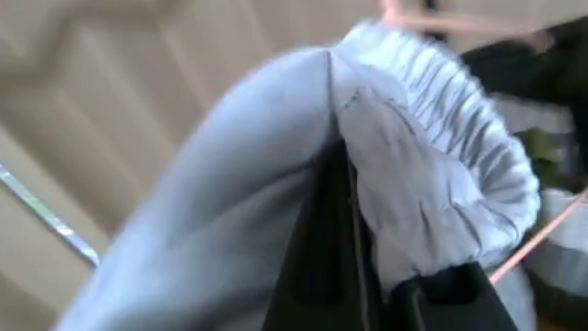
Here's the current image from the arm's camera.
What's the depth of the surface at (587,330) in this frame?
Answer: 1.087 metres
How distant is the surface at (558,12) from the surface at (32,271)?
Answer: 1.153 metres
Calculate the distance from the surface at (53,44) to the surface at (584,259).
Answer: 0.963 metres
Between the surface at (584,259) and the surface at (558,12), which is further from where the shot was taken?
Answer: The surface at (558,12)
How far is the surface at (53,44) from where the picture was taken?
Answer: 0.628 metres
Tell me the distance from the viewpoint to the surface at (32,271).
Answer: 0.776 metres
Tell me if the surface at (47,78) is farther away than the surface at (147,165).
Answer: No
